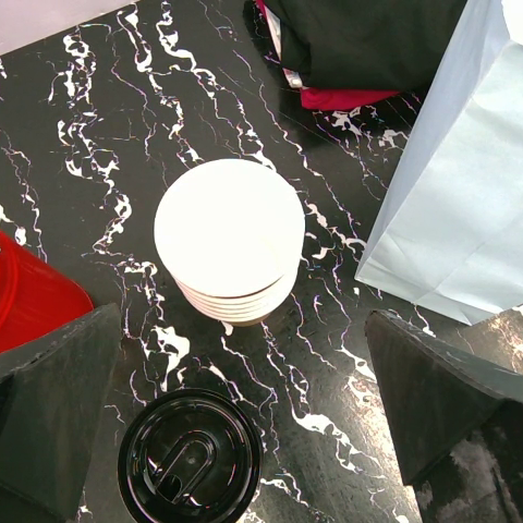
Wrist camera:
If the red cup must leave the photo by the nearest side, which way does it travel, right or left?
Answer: left
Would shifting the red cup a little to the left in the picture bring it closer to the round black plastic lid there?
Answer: no
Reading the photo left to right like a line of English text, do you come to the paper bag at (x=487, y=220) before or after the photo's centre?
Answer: after
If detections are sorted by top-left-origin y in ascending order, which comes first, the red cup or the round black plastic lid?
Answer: the red cup
